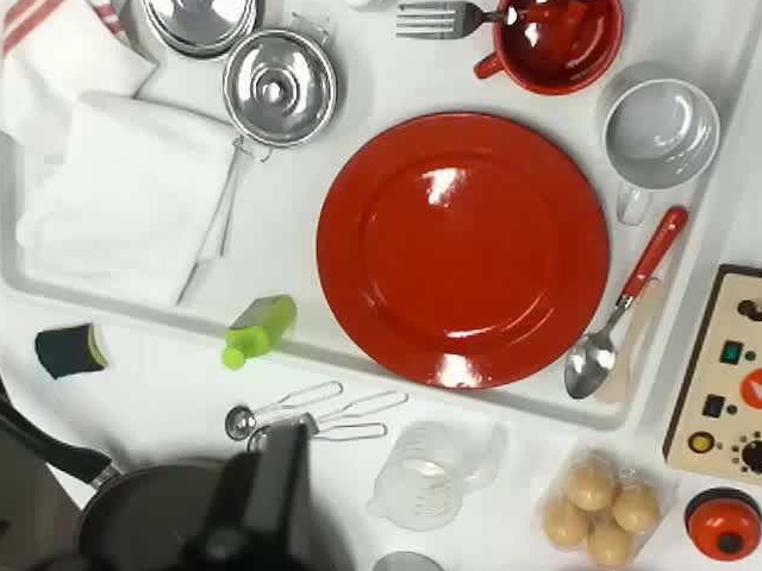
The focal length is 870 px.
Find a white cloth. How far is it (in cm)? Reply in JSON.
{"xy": [116, 225], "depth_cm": 80.4}
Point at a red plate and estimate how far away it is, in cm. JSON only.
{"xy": [464, 249], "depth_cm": 77.5}
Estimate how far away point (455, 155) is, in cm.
73.4
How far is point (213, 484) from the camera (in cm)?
93.6
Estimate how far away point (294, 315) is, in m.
0.839
